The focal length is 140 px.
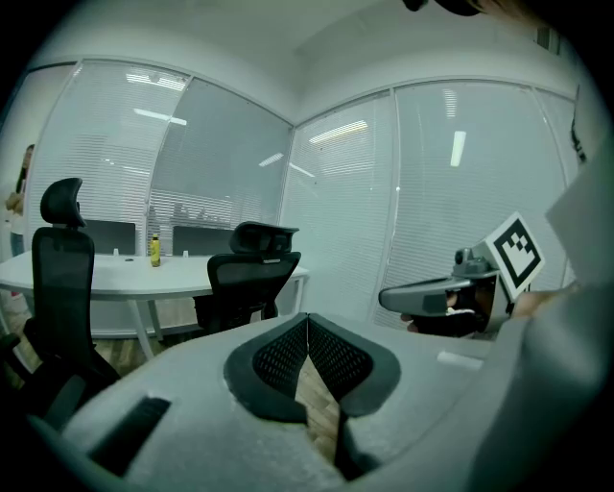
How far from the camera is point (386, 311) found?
0.868 meters

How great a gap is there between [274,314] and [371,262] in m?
0.792

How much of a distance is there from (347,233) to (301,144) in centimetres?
120.0

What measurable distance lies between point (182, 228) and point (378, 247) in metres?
1.517

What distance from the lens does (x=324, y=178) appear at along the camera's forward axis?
1253 millimetres

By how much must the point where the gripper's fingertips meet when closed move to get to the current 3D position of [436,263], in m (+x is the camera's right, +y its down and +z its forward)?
(0.751, 0.069, 0.579)

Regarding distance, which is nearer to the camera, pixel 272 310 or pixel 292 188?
pixel 272 310

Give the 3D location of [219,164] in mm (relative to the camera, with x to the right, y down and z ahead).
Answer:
(-804, -712, 1099)

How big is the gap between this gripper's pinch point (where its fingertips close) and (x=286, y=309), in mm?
1613

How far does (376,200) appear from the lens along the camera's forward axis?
94.6cm

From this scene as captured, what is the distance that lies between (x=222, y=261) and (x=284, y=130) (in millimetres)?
1756

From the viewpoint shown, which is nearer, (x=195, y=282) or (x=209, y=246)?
(x=195, y=282)

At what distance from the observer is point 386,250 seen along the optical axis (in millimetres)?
895

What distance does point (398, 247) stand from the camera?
0.845 metres

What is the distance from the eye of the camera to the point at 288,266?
2.740ft

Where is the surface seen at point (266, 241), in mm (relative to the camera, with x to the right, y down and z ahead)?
(-192, -7, 651)

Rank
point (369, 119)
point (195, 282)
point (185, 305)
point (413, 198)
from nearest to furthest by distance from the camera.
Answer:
point (195, 282) → point (413, 198) → point (369, 119) → point (185, 305)

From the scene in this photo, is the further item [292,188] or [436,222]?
[292,188]

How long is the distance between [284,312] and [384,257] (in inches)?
48.96

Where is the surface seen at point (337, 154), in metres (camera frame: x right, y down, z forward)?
(0.264, -0.803, 1.172)

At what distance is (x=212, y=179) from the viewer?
1.086 metres

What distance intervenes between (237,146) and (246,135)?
0.172 meters

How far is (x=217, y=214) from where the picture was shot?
1175mm

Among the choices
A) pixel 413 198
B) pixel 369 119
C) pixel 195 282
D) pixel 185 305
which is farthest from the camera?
pixel 185 305

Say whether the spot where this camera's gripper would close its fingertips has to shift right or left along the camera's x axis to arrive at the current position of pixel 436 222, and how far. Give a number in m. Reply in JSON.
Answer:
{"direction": "right", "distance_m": 0.758}

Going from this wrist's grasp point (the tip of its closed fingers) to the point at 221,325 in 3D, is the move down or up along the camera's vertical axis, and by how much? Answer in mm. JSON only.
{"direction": "down", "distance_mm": 437}

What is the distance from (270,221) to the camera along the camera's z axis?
63.29 inches
